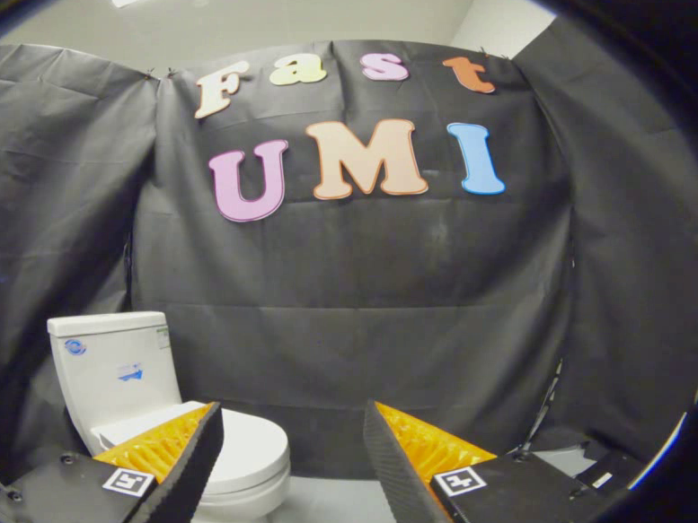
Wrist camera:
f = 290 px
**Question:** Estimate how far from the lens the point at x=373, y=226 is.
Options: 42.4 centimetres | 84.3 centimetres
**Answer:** 84.3 centimetres

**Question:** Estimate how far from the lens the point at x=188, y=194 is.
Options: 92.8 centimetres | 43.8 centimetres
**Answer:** 92.8 centimetres

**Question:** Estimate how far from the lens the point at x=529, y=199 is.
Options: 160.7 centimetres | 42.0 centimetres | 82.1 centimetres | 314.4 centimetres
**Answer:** 82.1 centimetres

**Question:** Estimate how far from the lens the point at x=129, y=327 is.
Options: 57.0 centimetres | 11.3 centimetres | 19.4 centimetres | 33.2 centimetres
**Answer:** 57.0 centimetres

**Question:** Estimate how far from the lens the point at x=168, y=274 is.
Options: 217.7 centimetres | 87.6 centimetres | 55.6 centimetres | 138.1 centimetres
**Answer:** 87.6 centimetres

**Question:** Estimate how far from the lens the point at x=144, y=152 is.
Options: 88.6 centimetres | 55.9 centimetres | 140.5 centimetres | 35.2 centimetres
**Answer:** 88.6 centimetres

